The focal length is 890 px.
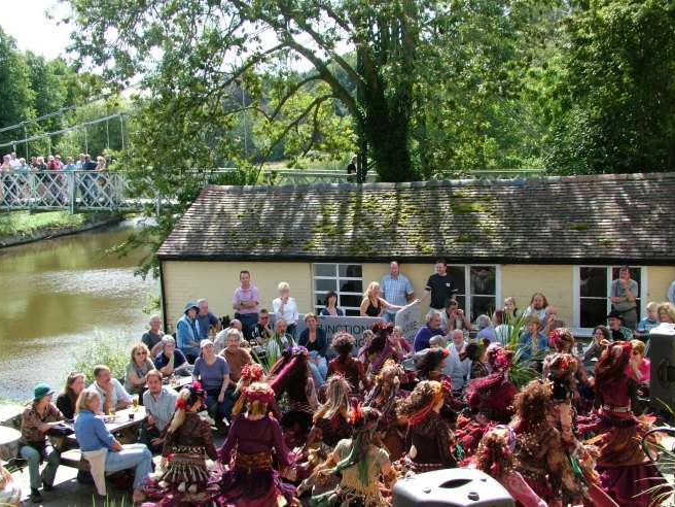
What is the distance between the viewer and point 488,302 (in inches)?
620

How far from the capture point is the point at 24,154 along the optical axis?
62.3 m

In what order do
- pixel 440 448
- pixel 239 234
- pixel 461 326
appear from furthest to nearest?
pixel 239 234 > pixel 461 326 > pixel 440 448

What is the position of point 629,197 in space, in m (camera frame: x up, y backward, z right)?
(1.01, -15.85, 5.23)

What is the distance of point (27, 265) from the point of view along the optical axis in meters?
42.0

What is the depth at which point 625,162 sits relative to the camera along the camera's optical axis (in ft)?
76.2

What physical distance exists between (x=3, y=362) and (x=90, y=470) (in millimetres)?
16065

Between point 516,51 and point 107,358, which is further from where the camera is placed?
point 516,51

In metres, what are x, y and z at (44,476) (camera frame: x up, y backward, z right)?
(-2.37, -9.50, -3.12)

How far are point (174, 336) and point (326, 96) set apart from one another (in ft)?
40.1

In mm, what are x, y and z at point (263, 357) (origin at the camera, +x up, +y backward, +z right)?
(-1495, -12850, -1063)

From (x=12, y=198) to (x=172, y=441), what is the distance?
25525 mm

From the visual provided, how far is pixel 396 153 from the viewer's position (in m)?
24.0

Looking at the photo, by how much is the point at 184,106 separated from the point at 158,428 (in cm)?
1347

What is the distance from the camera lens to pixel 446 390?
27.0ft

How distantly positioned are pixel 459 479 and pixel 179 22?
1868 centimetres

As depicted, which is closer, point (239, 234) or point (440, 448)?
point (440, 448)

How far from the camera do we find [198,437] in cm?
809

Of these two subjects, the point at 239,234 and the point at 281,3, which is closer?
the point at 239,234

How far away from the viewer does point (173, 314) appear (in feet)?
57.7

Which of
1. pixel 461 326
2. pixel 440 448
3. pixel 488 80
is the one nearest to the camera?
pixel 440 448

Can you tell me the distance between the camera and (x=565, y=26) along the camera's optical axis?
23.8 m

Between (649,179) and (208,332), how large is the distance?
27.6 ft
